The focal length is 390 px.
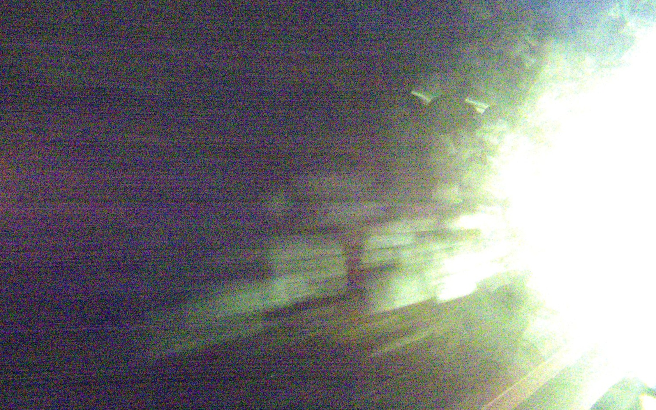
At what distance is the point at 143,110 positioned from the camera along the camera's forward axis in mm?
3006

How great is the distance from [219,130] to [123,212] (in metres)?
1.10

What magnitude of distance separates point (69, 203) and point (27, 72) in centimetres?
91

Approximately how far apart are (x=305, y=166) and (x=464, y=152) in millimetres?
3859

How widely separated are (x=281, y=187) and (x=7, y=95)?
2273mm

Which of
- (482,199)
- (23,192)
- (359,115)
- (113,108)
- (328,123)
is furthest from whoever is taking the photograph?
(482,199)

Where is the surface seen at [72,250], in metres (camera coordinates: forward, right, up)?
(2.50, -1.71, -0.30)

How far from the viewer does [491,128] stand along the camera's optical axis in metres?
7.76

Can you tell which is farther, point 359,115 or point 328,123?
point 359,115

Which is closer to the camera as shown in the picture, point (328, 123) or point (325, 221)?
point (325, 221)

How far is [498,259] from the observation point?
6.77 m

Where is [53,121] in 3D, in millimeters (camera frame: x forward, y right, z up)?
(2544, -1880, 551)

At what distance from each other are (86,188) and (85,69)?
94 cm

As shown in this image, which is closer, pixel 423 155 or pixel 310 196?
pixel 310 196

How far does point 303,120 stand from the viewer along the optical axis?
4211 mm

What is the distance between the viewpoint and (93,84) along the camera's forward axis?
282cm

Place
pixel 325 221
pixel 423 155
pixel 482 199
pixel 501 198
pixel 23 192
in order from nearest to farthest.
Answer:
pixel 23 192 < pixel 325 221 < pixel 423 155 < pixel 482 199 < pixel 501 198

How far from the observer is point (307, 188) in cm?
399

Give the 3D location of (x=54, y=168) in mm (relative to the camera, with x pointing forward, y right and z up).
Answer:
(2500, -1841, 234)

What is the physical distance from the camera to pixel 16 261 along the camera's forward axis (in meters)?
2.63

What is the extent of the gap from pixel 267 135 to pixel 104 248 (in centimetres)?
182

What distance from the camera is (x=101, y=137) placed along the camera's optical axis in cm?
279

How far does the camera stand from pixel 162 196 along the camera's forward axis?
3.00 m
